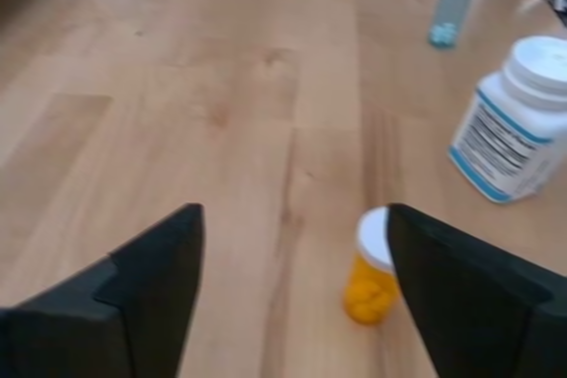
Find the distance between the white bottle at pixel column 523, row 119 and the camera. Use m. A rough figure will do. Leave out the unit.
0.20

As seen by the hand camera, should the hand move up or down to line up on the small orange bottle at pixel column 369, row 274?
down

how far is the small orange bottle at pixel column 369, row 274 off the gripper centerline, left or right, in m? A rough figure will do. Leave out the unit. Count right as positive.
0.04

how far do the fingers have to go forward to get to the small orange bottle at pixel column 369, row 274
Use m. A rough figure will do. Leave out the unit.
0.04

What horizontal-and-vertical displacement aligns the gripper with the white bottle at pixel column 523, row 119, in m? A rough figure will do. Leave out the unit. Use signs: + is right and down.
(0.12, 0.00)

